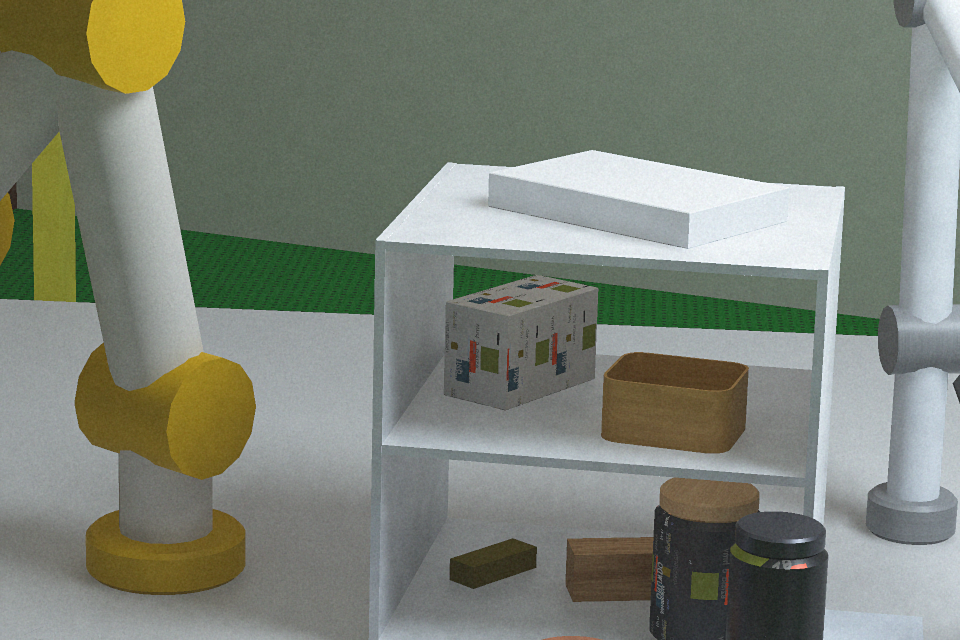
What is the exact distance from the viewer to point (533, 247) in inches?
76.66

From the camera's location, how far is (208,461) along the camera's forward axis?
213.1 cm

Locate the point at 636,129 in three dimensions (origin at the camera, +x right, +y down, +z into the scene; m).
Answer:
(0.325, -0.395, 5.543)

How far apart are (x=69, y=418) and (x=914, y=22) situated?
909 millimetres

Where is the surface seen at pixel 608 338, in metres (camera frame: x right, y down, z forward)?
(0.140, 0.020, 2.916)

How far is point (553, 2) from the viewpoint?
5550mm

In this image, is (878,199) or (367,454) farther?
(878,199)

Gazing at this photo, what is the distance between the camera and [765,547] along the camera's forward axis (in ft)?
6.08

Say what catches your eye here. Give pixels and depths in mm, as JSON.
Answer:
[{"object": "box", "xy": [520, 341], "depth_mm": 2084}, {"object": "jar", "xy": [695, 556], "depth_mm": 1997}]

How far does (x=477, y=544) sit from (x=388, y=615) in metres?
0.20

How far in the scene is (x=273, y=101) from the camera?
5.86 metres

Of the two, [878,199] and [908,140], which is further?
[878,199]

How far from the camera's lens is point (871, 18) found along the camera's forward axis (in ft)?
17.37

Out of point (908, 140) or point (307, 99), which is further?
point (307, 99)

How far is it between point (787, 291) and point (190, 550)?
3477 millimetres

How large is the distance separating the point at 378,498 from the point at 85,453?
557 mm

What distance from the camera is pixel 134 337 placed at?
2090mm

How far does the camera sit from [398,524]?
6.836 feet
